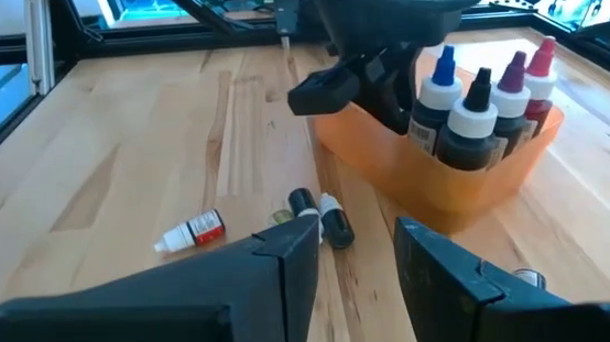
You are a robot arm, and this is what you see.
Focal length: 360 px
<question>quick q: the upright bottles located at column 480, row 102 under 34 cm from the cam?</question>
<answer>yep</answer>
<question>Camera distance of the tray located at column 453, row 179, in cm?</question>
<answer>22.6 cm</answer>
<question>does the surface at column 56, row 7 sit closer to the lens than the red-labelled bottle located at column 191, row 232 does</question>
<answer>nope</answer>
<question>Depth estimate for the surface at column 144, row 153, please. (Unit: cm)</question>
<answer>36.0 cm</answer>
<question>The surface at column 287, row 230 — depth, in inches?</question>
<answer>3.5 in</answer>
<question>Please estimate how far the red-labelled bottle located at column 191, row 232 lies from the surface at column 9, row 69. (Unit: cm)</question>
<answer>47.6 cm</answer>
